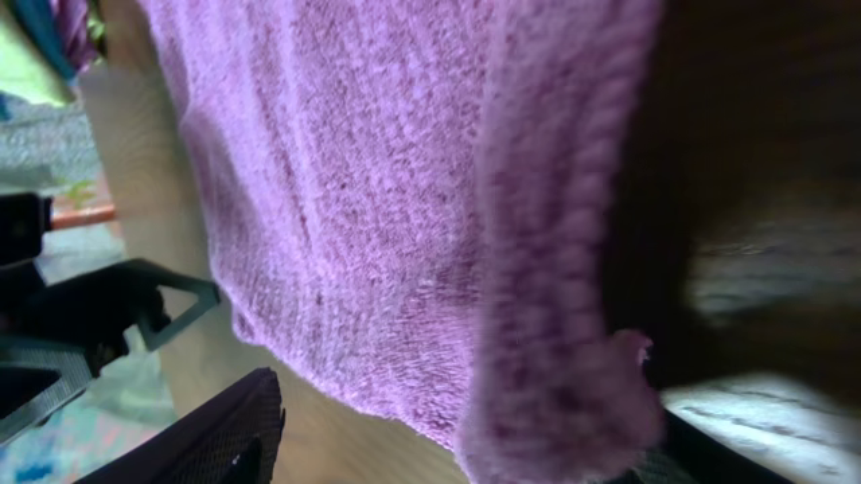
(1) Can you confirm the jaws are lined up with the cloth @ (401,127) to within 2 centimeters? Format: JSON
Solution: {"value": false}
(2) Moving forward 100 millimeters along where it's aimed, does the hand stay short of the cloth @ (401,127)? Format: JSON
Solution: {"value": false}
